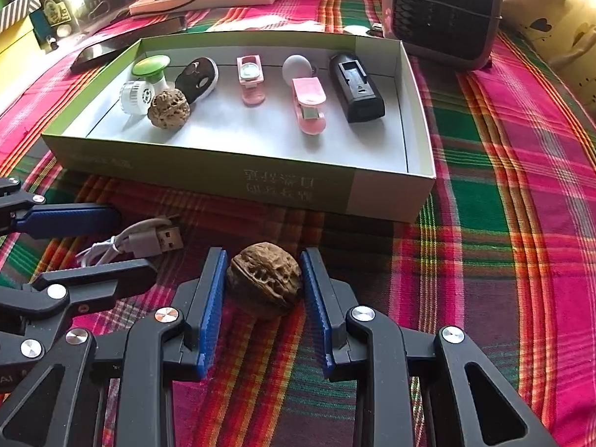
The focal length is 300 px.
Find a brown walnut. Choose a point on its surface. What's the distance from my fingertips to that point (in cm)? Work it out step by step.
Where the fingertips would meet: pixel (263, 264), depth ≈ 12.9 cm
Brown walnut: pixel (264, 277), depth ≈ 10.4 cm
Ahead = object depth - fingertip depth = 10.4 - 12.9 = -2.5 cm
Right of the fingertips ≈ 0.0 cm
Down from the fingertips ≈ -0.2 cm
Distance = sqrt(ahead^2 + right^2 + down^2) = sqrt((-2.5)^2 + 0.0^2 + (-0.2)^2) = 2.5 cm
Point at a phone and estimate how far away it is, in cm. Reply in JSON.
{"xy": [97, 55], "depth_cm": 31.4}
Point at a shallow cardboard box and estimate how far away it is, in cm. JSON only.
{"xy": [261, 169], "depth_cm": 13.8}
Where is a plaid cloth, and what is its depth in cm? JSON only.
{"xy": [480, 262], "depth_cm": 12.1}
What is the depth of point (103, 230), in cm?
15.3
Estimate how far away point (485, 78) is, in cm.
23.1
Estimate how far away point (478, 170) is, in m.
0.159
